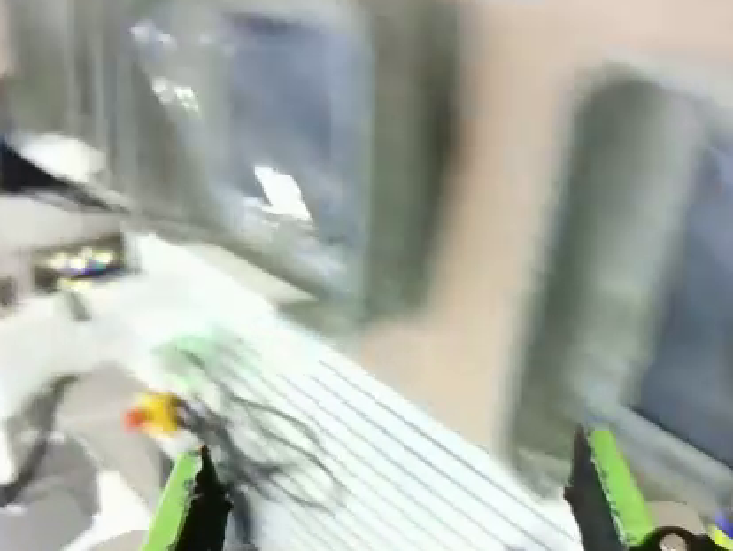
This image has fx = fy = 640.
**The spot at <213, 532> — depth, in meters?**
Roughly 0.128 m from the viewpoint.

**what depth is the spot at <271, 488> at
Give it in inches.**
Approximately 35.9 in.

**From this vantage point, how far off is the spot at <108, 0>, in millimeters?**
Estimated at 518 mm.

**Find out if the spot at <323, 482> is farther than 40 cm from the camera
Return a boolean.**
True

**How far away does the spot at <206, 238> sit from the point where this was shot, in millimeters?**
Roughly 554 mm.

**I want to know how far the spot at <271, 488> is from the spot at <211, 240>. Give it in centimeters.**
About 50.0 cm.

